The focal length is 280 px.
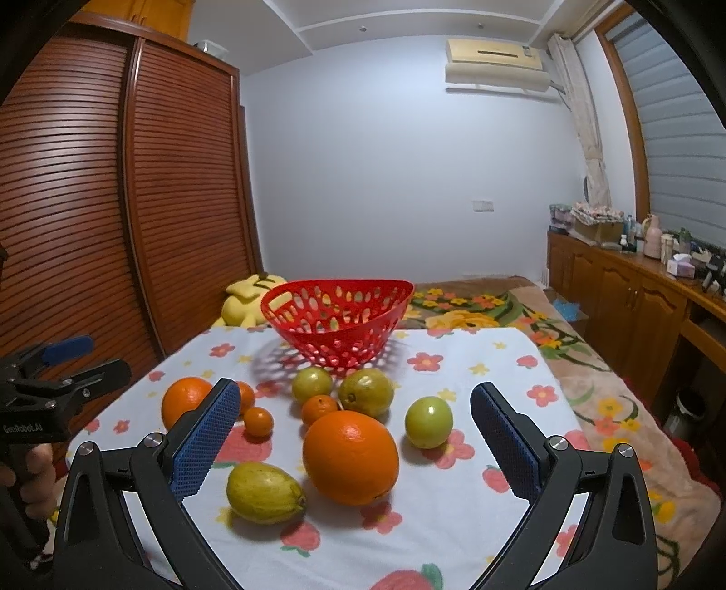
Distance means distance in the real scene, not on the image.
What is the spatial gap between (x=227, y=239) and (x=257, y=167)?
133.5 centimetres

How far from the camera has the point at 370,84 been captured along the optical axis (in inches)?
68.77

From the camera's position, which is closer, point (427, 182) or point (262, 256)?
point (427, 182)

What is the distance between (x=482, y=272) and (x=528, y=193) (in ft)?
2.598

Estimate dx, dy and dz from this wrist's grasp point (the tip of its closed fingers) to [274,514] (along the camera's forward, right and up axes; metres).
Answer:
(0.033, -0.064, -0.129)

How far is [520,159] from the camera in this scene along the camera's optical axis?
1.729 metres

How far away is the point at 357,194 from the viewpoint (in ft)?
6.944

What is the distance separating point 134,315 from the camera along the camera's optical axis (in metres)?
0.733

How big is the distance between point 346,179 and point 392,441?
2172 mm

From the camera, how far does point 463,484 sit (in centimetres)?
20.2

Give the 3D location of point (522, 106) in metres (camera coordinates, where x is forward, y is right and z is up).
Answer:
(1.548, 1.355, 1.569)

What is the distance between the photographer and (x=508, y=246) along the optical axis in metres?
2.013

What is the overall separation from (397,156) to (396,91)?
57.2 cm

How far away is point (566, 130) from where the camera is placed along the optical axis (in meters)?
1.508

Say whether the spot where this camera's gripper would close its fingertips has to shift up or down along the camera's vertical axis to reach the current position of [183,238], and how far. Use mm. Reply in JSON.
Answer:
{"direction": "up", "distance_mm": 280}

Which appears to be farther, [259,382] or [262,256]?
[262,256]

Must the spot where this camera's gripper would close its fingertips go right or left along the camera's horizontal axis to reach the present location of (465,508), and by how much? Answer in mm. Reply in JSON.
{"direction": "right", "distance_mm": 93}

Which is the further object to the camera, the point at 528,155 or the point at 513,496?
the point at 528,155

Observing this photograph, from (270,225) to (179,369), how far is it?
2119 millimetres

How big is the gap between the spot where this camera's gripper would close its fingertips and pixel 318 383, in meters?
0.207

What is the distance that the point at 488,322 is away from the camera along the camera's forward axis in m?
1.075

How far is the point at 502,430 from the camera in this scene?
0.256 feet

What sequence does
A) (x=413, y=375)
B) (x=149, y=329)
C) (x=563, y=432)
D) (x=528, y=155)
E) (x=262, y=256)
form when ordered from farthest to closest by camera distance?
(x=262, y=256) → (x=528, y=155) → (x=149, y=329) → (x=413, y=375) → (x=563, y=432)

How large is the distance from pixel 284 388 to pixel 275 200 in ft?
7.244

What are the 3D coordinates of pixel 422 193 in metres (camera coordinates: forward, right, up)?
(2.016, 0.520, 0.831)

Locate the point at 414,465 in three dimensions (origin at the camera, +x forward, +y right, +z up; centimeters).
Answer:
(23.4, 5.7, -16.1)

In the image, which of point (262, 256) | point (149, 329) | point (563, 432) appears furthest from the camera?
point (262, 256)
